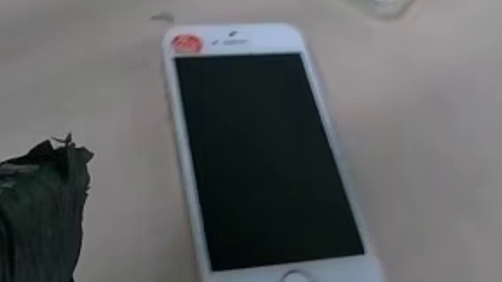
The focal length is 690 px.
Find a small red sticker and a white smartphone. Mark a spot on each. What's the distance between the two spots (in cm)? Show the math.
Small red sticker: at (185, 42), depth ≈ 25.8 cm
White smartphone: at (278, 228), depth ≈ 21.1 cm
Offset across the image ≈ 7.0 cm
Depth offset = 25.8 - 21.1 = 4.7 cm
Total distance = √(offset across the image² + depth offset²) = √(7.0² + 4.7²) = 8.4 cm
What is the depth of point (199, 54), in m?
0.255
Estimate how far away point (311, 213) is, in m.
0.217
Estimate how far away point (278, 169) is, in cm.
22.7
